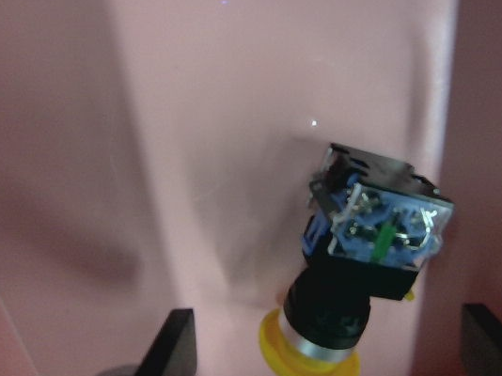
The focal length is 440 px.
Relative to the TCP, is the button at (375, 246) off to the right? True or false?
True.
tell me up or down in the wrist image to point at the button at (375, 246)
Up.
